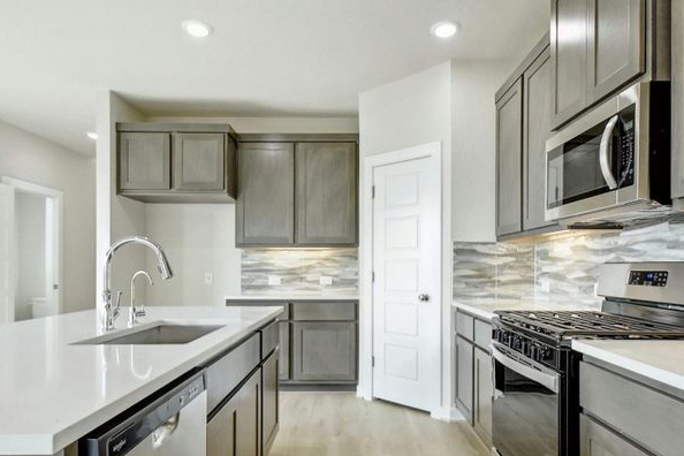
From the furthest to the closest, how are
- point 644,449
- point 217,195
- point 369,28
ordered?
point 217,195, point 369,28, point 644,449

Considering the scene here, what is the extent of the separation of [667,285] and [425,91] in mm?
2313

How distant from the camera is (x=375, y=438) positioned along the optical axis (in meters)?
2.85

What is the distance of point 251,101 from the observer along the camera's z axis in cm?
431

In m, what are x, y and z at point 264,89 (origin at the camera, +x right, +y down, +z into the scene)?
(-0.66, -1.18, 4.00)

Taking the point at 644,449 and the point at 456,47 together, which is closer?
the point at 644,449

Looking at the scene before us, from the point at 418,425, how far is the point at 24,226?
596 cm

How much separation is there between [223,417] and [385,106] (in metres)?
2.87

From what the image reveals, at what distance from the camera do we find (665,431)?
998 millimetres

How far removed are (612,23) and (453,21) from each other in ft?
4.55

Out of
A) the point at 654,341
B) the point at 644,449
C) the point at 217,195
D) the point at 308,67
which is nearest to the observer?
the point at 644,449

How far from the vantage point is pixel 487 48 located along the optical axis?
3.15 meters

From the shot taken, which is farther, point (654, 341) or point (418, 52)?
point (418, 52)

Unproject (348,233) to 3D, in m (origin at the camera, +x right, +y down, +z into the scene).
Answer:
(0.07, 0.06, 4.21)

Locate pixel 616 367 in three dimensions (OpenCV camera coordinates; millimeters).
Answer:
(768, 392, 1197)

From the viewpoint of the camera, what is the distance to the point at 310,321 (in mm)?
4030

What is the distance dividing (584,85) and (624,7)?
0.30m

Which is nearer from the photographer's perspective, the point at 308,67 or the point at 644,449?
the point at 644,449

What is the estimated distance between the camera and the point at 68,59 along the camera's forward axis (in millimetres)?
3544

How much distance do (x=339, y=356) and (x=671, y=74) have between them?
10.6ft

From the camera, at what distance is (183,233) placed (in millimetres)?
4695

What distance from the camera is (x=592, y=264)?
237cm

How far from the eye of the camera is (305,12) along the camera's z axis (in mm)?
2783
